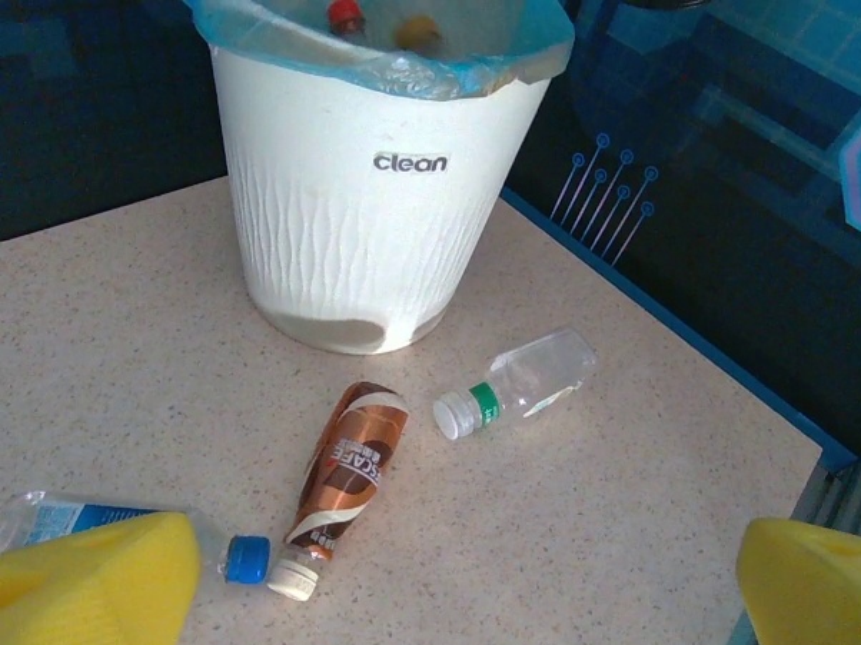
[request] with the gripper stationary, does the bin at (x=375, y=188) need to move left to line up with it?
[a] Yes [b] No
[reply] b
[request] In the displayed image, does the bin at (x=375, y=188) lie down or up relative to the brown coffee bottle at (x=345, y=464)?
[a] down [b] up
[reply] b
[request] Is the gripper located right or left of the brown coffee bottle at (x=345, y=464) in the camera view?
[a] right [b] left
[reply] a
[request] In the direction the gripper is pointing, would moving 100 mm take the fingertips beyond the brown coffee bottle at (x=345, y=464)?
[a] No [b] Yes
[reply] a
